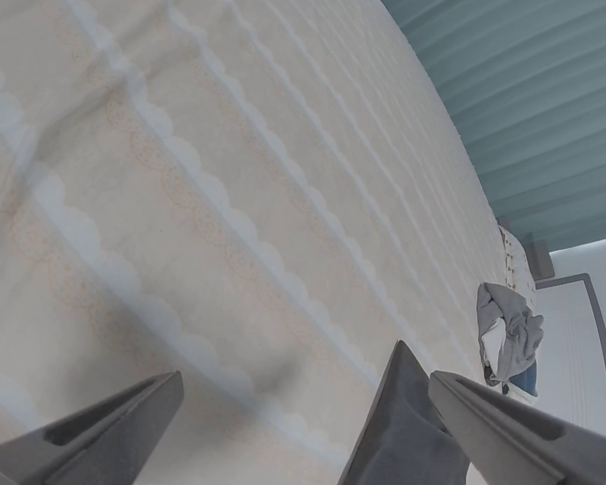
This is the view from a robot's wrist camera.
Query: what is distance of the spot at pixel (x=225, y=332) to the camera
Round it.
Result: 15 cm.
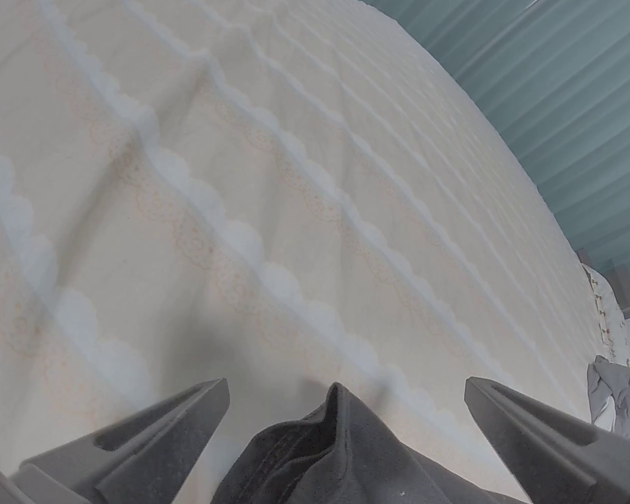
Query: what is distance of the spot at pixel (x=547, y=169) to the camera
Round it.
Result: 106 cm.
